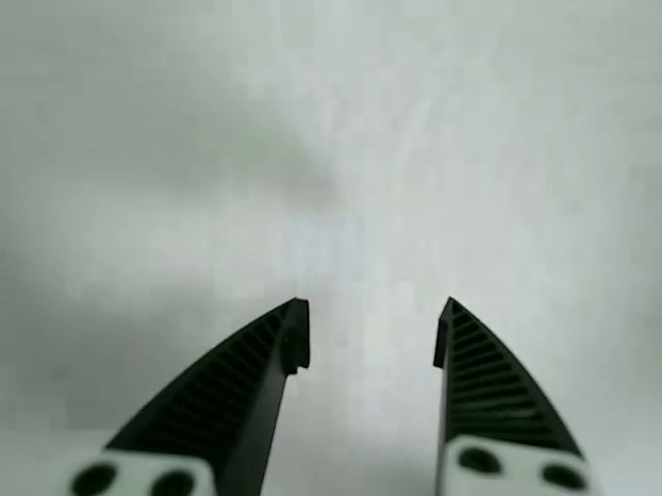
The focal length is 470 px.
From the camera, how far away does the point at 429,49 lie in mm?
135

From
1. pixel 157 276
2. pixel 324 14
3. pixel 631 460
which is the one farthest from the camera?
pixel 631 460

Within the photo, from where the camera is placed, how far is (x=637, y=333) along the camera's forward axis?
0.181 meters

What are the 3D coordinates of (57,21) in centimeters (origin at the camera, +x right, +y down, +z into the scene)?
(-7.6, -6.3, 13.0)

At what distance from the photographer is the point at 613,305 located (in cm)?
17.5

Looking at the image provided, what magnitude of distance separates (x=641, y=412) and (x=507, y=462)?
0.552 ft

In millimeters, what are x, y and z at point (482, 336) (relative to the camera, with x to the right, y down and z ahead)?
(36, 21, 111)

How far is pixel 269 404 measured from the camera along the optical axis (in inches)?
4.09

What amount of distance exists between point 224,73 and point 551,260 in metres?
0.126

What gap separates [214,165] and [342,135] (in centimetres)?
4.2

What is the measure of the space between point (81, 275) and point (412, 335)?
0.123m

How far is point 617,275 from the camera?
0.170 m

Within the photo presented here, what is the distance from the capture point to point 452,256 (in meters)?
0.165

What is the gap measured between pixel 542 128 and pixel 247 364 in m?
0.113

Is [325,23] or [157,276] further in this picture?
[157,276]

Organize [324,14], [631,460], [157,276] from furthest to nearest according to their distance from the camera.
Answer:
[631,460] → [157,276] → [324,14]

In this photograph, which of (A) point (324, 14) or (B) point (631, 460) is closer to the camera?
(A) point (324, 14)

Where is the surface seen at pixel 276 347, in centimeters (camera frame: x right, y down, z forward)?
(-1.3, 2.4, 11.0)

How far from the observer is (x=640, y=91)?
0.142 metres

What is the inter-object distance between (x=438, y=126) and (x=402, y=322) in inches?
2.89

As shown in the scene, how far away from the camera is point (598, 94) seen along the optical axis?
14.2 centimetres

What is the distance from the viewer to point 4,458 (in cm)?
20.6
